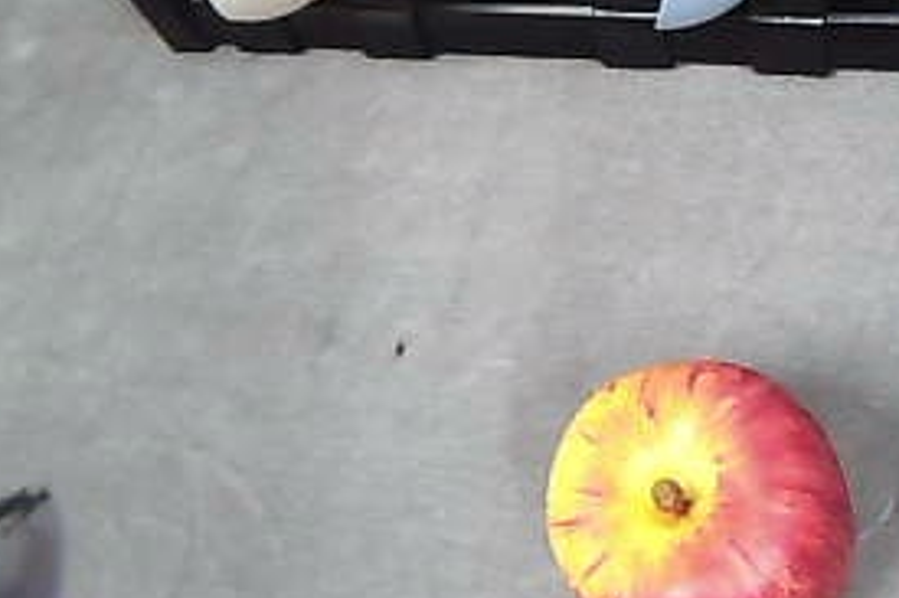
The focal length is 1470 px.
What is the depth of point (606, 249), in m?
0.440
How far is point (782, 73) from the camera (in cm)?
45.5
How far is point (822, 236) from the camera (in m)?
0.424
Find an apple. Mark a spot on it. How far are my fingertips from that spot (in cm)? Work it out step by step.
Where the fingertips would meet: pixel (600, 531), depth ≈ 13.4 cm
Apple: pixel (701, 537), depth ≈ 32.6 cm
Forward = object depth - fingertip depth = 32.6 - 13.4 = 19.2 cm
Right of the fingertips ≈ 2.2 cm
Down from the fingertips ≈ 3.9 cm
Distance = sqrt(forward^2 + right^2 + down^2) = sqrt(19.2^2 + 2.2^2 + 3.9^2) = 19.7 cm
